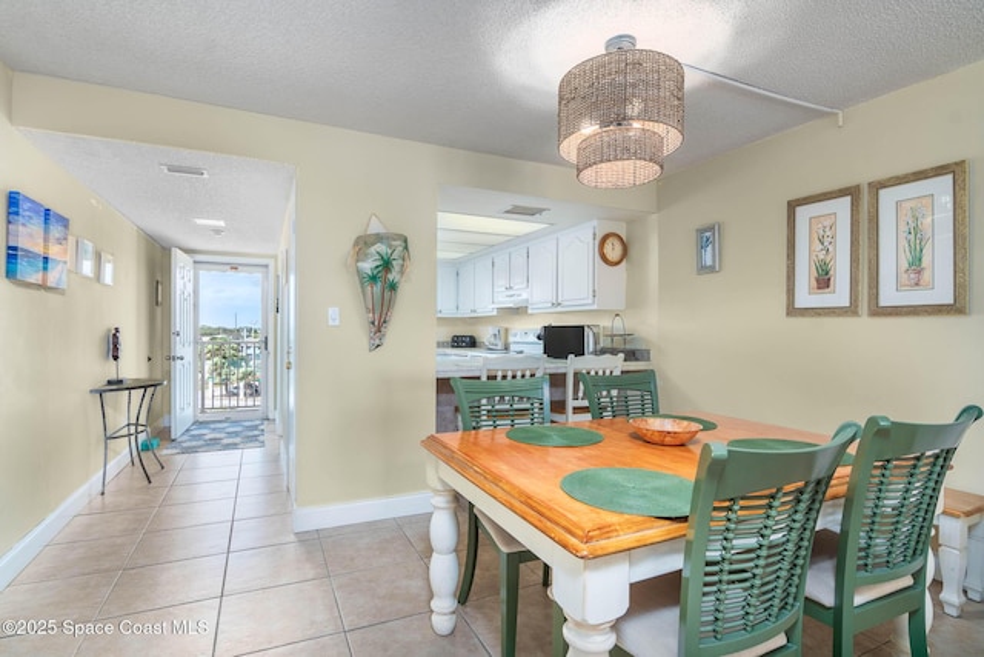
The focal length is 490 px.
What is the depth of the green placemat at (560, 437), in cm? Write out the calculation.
Edge pixels: (506, 436), (602, 436)
Real span: about 35.7 cm
Span in the image = 602 - 506 = 96 px
Distance from the camera = focal length * real span / span in the image = 490 * 35.7 / 96 = 182.2 cm
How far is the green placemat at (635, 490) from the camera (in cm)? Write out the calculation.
Edge pixels: (561, 481), (691, 499)
Real span: about 32.5 cm
Span in the image = sqrt((691 - 561)^2 + (499 - 481)^2) = 131 px
Distance from the camera = focal length * real span / span in the image = 490 * 32.5 / 131 = 121.6 cm
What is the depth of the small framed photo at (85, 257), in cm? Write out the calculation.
Edge pixels: (85, 238), (85, 277)
Real span: about 25.0 cm
Span in the image = 277 - 238 = 39 px
Distance from the camera = focal length * real span / span in the image = 490 * 25.0 / 39 = 314.1 cm
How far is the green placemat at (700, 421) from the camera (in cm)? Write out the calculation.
Edge pixels: (653, 414), (715, 429)
Real span: about 26.9 cm
Span in the image = sqrt((715 - 653)^2 + (429 - 414)^2) = 64 px
Distance from the camera = focal length * real span / span in the image = 490 * 26.9 / 64 = 206.0 cm
